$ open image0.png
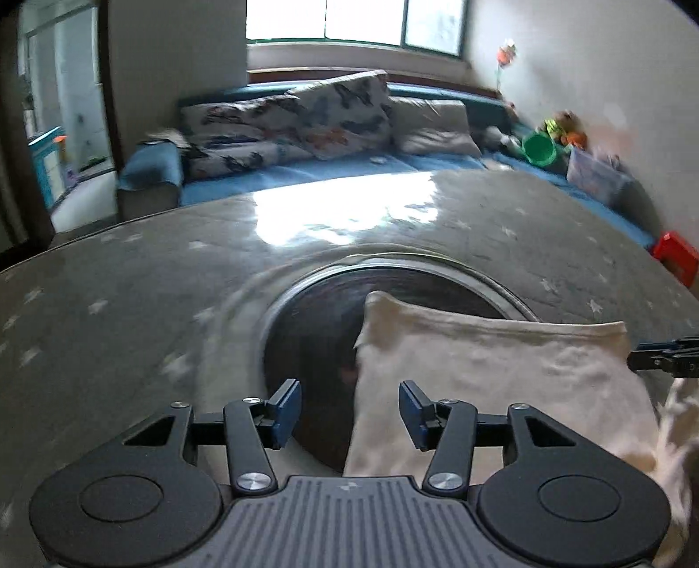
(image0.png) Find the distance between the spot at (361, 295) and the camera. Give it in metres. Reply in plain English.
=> Measured from the camera, the spot at (361, 295) is 0.301 m away.
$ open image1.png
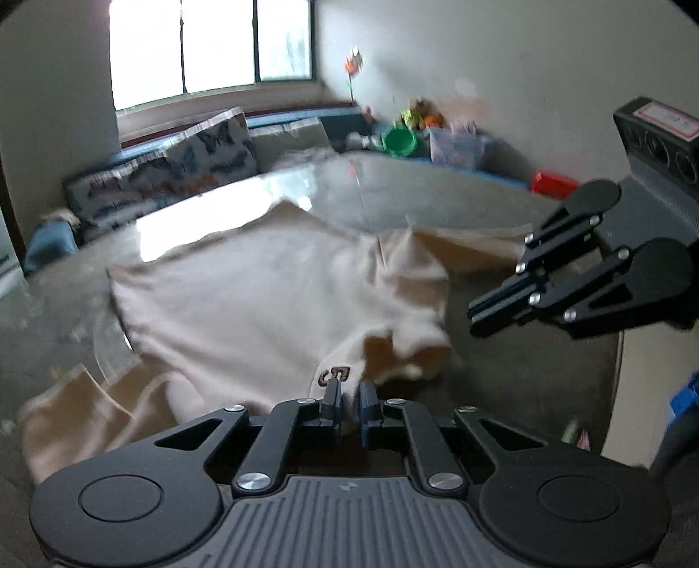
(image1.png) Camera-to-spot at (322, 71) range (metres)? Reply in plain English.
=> From the lens, the spot at (322, 71) is about 2.752 m away.
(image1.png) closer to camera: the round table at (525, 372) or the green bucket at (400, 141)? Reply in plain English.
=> From the camera's viewpoint, the closer of the round table at (525, 372) and the green bucket at (400, 141) is the round table.
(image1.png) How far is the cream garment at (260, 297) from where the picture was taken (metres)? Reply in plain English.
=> The cream garment at (260, 297) has a depth from the camera of 0.303 m.
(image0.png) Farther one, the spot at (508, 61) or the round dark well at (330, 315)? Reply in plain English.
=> Of the spot at (508, 61) and the round dark well at (330, 315), the more remote from the camera is the spot at (508, 61).
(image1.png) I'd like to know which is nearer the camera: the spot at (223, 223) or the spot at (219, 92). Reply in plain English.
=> Depth-wise, of the spot at (223, 223) and the spot at (219, 92), the nearer is the spot at (223, 223).
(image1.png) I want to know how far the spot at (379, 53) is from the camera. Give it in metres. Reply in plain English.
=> Looking through the camera, the spot at (379, 53) is about 2.249 m away.
